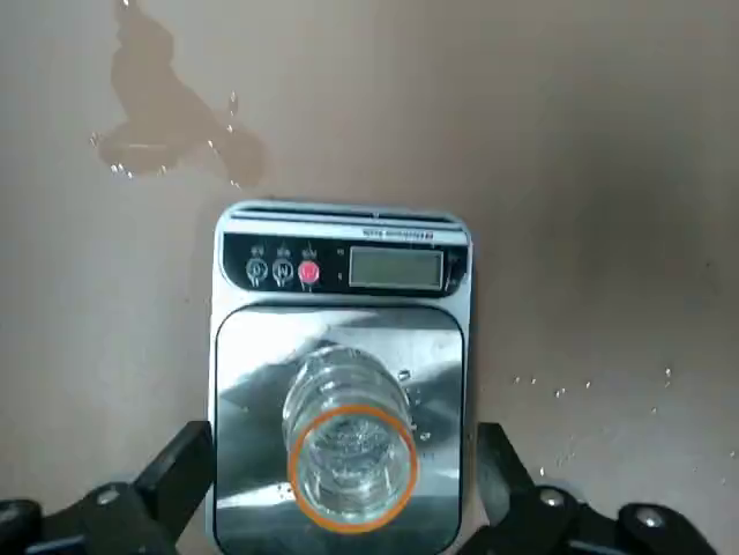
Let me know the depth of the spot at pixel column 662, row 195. 0.299 m
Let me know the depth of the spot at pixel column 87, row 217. 0.263 m
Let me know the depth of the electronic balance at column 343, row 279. 0.256 m
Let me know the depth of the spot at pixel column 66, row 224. 0.262 m
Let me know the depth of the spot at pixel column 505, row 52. 0.287 m
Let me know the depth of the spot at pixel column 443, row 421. 0.247 m
